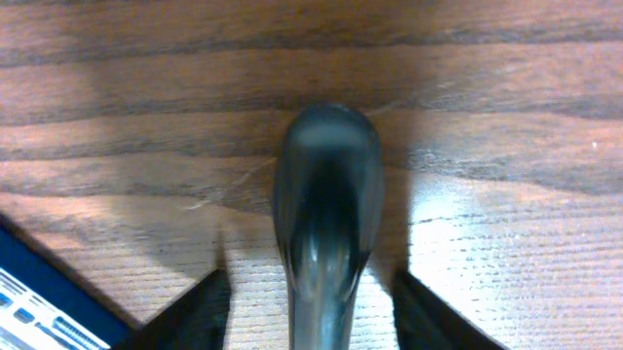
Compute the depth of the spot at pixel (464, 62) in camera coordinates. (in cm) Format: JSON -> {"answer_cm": 6.7}
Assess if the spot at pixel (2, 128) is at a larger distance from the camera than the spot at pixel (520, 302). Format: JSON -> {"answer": false}
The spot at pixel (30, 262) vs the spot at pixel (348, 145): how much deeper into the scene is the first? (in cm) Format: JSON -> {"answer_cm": 2.2}
